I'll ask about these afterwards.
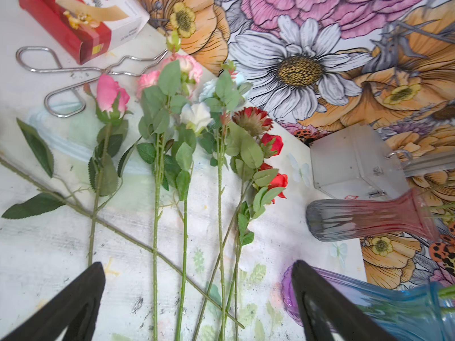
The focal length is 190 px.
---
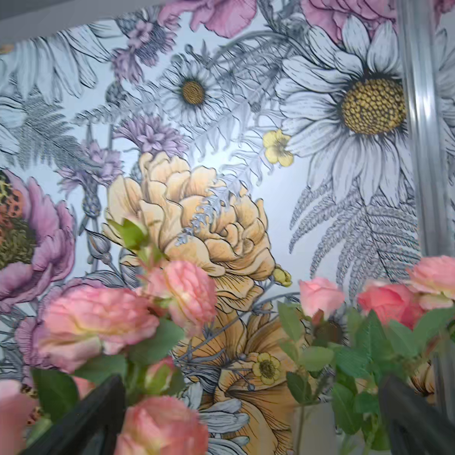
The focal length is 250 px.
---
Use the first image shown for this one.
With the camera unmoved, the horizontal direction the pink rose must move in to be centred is right.
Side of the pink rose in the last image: left.
